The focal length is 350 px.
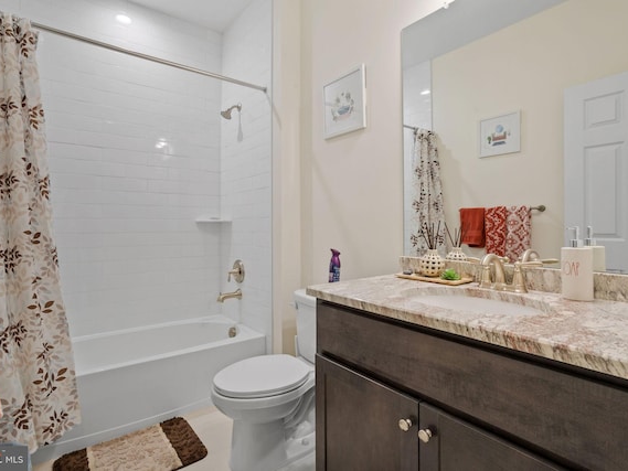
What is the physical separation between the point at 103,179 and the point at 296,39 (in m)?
1.64

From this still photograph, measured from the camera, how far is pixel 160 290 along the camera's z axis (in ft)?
8.74

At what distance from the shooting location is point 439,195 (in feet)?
4.86

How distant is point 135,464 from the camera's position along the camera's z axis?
1600 millimetres

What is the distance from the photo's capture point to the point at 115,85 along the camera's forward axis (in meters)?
2.47

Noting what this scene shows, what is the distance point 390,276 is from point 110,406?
5.22 ft

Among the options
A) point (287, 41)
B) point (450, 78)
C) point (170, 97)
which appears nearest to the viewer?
point (450, 78)

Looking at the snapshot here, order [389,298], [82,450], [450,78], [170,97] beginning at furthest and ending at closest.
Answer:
[170,97] > [82,450] > [450,78] > [389,298]

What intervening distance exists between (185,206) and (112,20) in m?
1.40

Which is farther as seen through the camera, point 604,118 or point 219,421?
point 219,421

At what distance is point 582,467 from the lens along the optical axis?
618 millimetres

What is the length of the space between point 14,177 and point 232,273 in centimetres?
142

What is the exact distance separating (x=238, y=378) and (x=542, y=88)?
158 cm

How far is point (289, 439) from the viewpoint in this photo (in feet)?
5.54

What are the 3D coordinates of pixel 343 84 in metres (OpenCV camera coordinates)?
(0.16, -0.81, 1.88)

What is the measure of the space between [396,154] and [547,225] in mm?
697

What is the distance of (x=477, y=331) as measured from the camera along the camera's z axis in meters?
0.75

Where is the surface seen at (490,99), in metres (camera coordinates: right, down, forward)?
(0.65, -0.50, 1.30)

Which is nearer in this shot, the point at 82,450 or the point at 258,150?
the point at 82,450

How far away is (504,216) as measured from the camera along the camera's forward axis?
1270 millimetres

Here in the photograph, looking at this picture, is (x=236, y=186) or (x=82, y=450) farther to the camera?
(x=236, y=186)

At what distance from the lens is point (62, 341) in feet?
5.20

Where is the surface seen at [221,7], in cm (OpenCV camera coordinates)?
(-69, -169, 256)
